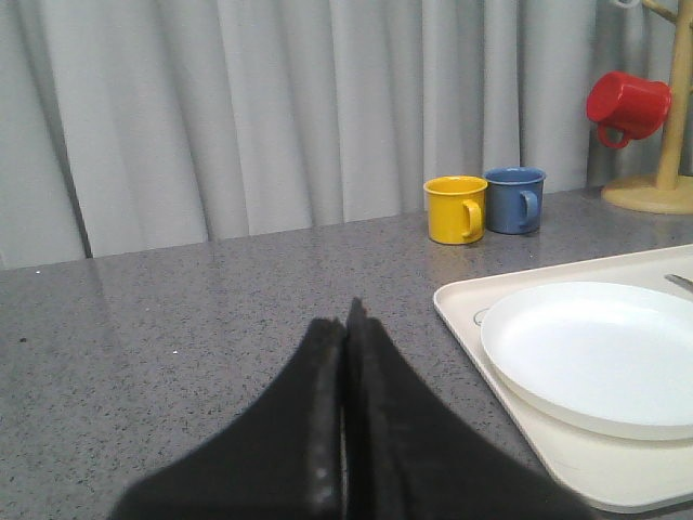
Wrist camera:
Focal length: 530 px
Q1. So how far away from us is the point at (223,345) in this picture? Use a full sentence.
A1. The point at (223,345) is at a depth of 19.2 in.

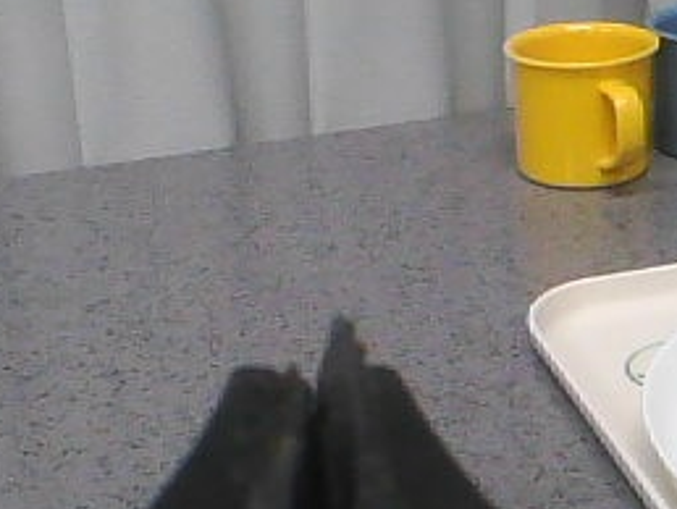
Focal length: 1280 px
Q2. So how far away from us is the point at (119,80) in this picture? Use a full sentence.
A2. The point at (119,80) is at a depth of 29.2 in.

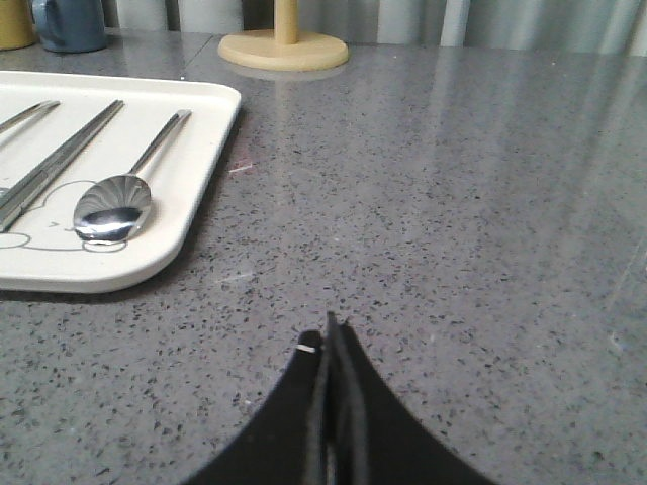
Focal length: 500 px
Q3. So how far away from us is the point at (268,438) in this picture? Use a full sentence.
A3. The point at (268,438) is at a depth of 2.8 in.

